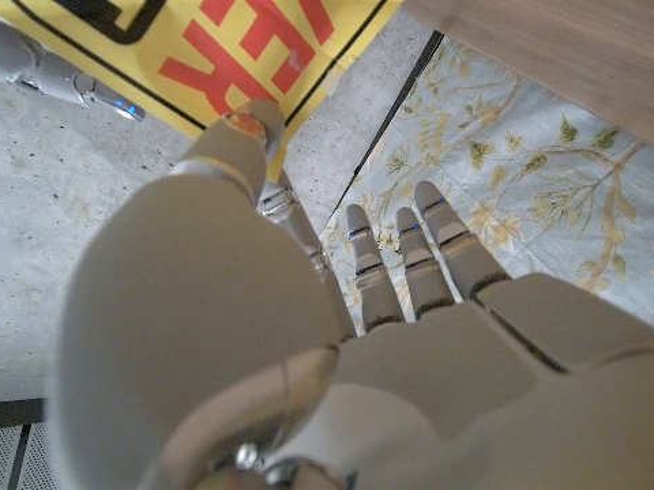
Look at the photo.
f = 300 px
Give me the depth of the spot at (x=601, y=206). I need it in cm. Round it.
Somewhere near 37 centimetres.
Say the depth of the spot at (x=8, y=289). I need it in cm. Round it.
That's 83 centimetres.
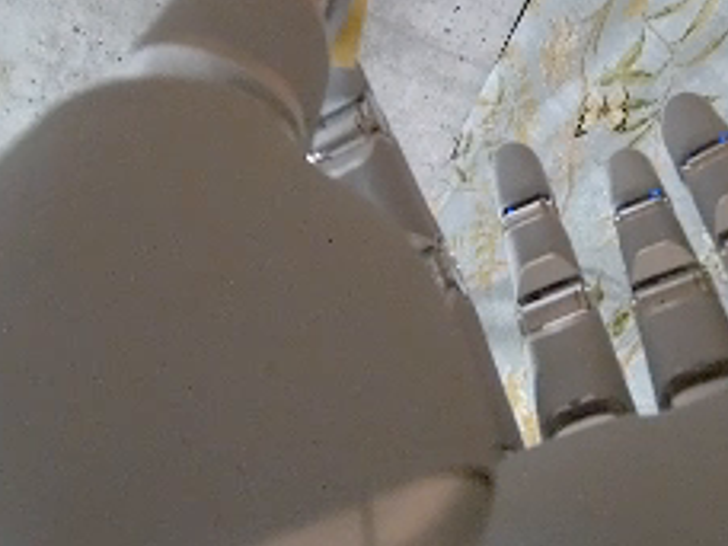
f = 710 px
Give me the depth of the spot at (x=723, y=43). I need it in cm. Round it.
Somewhere near 58 centimetres.
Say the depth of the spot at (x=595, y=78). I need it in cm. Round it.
That's 74 centimetres.
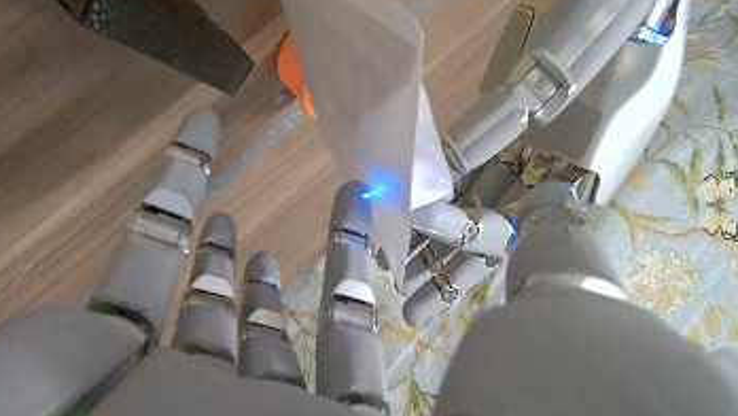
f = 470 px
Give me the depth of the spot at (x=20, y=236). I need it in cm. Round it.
Somewhere near 27 centimetres.
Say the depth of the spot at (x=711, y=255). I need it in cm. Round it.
That's 60 centimetres.
